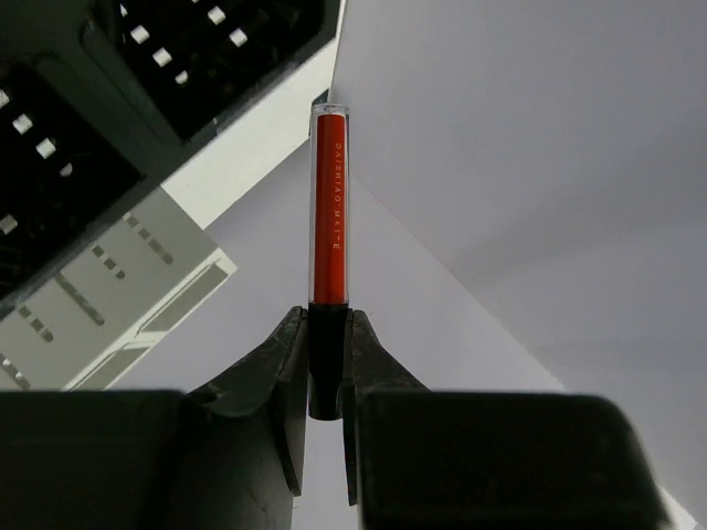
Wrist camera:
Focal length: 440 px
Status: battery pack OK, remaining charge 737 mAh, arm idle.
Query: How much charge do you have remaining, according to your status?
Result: I have 737 mAh of charge remaining.
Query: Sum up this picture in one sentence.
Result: A gripper holds a slim red and black tube in front of plain pale surfaces, with a dark perforated object and a slotted pale panel off to the left.
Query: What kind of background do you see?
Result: The background is mostly plain, smooth and pale greyish white.
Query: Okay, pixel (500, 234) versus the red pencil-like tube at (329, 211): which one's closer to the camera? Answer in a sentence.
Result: The nearer to the camera, of pixel (500, 234) and the red pencil-like tube at (329, 211), is the red pencil-like tube at (329, 211).
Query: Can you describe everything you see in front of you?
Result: My dark gripper jaws are closed around a slim red tube with a black end and a clear casing, with pale lettering along its side. Behind it are plain pale grey-white surfaces. At the upper left there is a dark structure with rows of small light holes, next to a pale panel with slots.
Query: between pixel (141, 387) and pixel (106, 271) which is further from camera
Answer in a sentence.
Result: In terms of distance to the camera, between pixel (141, 387) and pixel (106, 271) the larger belongs to pixel (141, 387).
